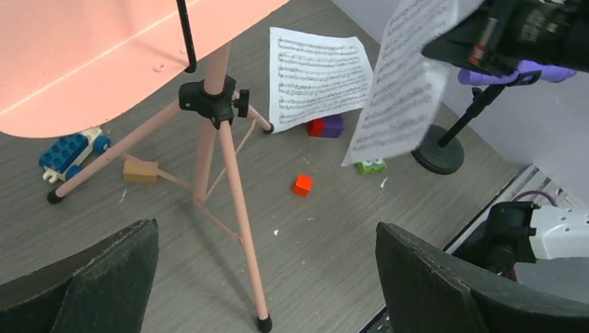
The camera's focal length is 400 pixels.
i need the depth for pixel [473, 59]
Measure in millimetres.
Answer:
447mm.
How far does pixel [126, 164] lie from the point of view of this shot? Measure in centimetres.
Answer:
60.3cm.
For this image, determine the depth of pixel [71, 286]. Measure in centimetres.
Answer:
8.2cm.
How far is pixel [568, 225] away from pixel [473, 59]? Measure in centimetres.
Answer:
27.2cm.
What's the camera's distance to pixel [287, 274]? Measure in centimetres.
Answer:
60.3cm.
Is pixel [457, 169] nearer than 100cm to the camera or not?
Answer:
Yes.
